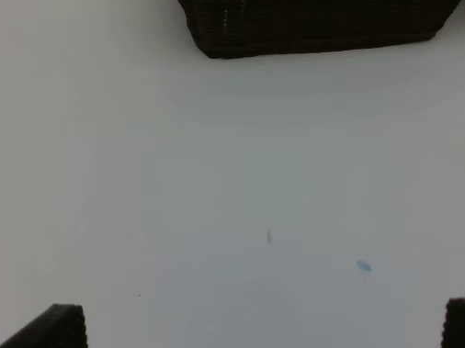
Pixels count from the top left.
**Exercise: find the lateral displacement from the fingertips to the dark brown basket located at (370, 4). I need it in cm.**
right by 11

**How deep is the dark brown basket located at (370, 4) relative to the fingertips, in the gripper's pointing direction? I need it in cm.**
41

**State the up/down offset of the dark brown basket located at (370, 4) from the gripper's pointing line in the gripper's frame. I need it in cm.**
up by 3

